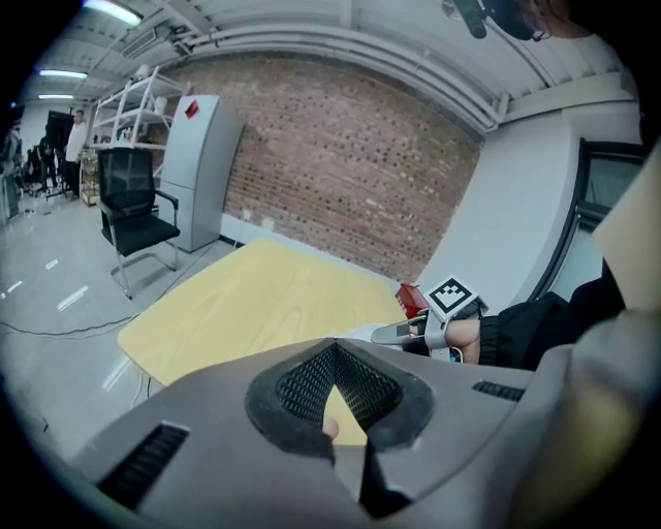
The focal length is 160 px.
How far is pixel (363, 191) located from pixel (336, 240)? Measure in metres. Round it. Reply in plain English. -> Going straight from pixel (363, 191) to pixel (336, 240) covers 0.6 m.
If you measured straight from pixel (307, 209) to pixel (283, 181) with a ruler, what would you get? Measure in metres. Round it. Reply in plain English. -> As the crow flies, pixel (307, 209) to pixel (283, 181) is 0.4 m.
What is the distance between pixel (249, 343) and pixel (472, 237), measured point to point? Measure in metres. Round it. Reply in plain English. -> Measured point to point, pixel (249, 343) and pixel (472, 237) are 1.8 m apart.
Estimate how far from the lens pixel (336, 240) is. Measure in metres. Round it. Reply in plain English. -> From where the picture was taken, pixel (336, 240) is about 1.7 m away.
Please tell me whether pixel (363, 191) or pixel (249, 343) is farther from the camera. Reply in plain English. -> Measured from the camera, the farther of pixel (363, 191) and pixel (249, 343) is pixel (363, 191).
